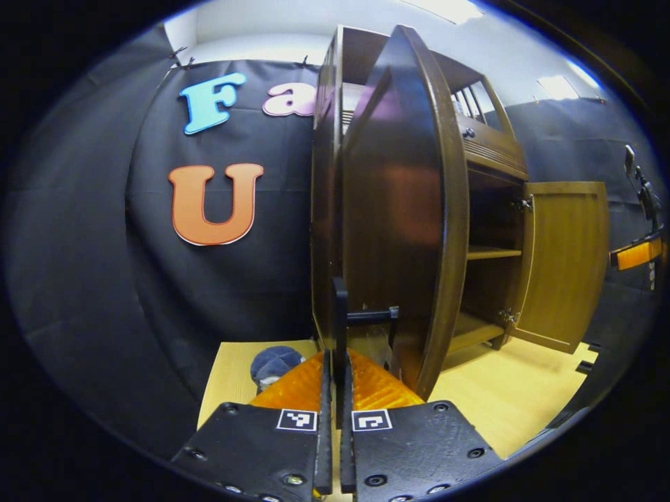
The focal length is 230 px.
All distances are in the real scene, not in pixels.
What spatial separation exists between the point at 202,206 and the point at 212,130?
1.013 ft

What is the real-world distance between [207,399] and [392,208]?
53.8cm

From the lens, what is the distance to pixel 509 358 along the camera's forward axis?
0.447m

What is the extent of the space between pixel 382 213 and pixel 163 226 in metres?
0.678

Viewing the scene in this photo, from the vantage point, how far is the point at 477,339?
0.480m

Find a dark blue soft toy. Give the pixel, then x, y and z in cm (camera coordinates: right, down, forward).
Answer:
[273, 362], at (-8.6, 17.6, 26.7)

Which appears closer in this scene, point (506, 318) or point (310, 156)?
point (506, 318)

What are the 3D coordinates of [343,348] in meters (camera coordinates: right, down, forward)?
(0.005, 0.066, 0.121)

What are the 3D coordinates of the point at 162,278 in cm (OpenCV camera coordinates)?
(-55.0, 9.6, 55.3)

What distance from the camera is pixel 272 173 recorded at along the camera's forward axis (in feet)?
2.193

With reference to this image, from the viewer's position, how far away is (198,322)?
0.613 metres

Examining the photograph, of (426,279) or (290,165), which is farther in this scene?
(290,165)

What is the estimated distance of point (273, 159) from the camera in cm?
66.5

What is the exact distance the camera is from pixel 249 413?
0.196 ft

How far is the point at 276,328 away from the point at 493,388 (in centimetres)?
70.0

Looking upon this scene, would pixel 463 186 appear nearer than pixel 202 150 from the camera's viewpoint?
Yes

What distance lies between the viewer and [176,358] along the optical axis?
57.0cm

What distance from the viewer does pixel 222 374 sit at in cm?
43.5
